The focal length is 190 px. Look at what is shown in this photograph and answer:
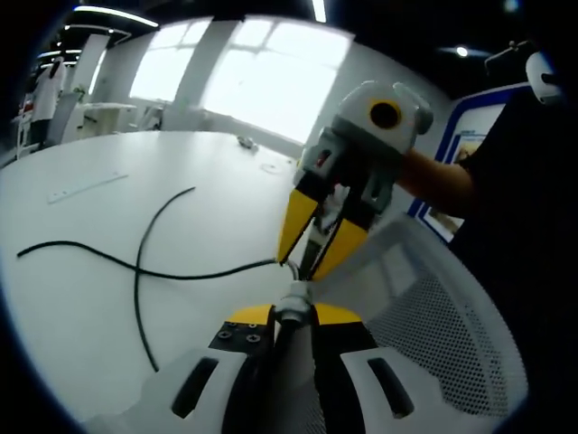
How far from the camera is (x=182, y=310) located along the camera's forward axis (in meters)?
0.212

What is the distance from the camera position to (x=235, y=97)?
2.118 meters

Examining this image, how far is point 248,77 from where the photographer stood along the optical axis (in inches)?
78.31

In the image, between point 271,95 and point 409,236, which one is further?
point 271,95

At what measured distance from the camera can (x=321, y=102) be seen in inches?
78.05

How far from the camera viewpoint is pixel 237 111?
2.194 meters

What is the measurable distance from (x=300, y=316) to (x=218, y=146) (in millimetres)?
1296

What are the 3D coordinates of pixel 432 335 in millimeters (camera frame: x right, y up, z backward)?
(145, -122, -128)

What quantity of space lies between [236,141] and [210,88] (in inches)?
55.14

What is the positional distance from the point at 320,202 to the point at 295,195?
18 millimetres

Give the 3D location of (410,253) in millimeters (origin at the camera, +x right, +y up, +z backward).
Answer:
(156, -47, -212)

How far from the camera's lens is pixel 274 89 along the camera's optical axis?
2.015 m

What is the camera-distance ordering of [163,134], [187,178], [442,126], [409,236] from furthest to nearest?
[442,126] > [163,134] > [187,178] > [409,236]

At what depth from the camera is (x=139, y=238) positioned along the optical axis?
0.898 ft

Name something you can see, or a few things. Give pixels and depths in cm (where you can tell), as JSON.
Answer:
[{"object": "gland", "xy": [291, 306], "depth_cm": 10.2}, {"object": "black cable", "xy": [136, 266]}]

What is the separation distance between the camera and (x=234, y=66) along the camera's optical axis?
1.942m

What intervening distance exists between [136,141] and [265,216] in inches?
33.08

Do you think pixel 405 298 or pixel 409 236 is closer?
pixel 405 298
